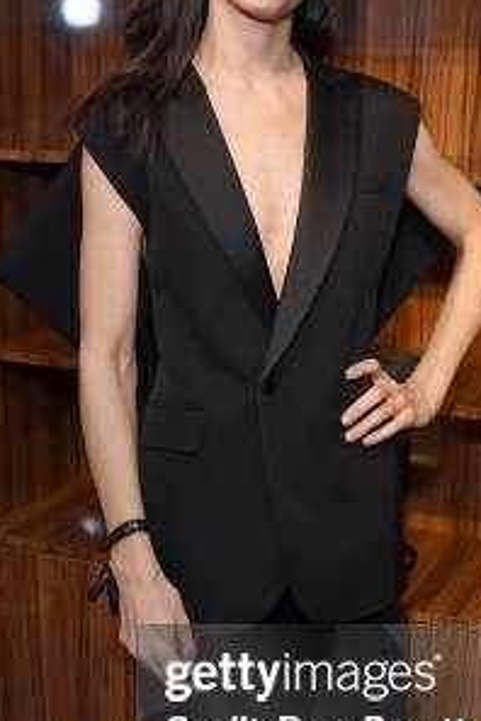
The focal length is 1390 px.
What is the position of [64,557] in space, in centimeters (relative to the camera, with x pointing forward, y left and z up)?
(274, 35, -39)

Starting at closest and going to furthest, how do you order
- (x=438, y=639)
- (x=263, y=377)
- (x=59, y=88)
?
1. (x=263, y=377)
2. (x=438, y=639)
3. (x=59, y=88)

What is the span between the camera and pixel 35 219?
6.74 ft

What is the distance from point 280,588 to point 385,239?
1.71 feet

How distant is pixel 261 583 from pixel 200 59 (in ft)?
2.44

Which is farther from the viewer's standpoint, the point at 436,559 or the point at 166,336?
the point at 436,559

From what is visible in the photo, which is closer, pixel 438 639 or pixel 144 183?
pixel 144 183

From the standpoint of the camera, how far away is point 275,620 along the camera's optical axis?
2.00 metres

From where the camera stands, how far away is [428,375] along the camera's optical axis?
2079 millimetres

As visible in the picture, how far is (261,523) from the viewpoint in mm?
1946

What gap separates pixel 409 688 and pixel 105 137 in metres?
1.06

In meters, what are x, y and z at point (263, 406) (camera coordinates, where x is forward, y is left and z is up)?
(1.91, -0.03, -0.06)

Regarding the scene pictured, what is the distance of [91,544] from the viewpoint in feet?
9.08

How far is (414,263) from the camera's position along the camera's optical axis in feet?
7.01

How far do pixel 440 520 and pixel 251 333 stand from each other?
1129mm

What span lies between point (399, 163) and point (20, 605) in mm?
1317

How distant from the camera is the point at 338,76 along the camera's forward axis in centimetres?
205

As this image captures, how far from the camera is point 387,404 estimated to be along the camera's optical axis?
1.99 meters

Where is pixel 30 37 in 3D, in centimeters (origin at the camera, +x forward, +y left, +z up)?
(284, 42, 65)

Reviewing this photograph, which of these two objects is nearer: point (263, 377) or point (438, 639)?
point (263, 377)

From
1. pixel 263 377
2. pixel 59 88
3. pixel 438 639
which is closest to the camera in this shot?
pixel 263 377

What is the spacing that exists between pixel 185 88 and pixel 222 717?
0.92 metres

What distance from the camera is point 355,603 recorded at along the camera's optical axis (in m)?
2.00
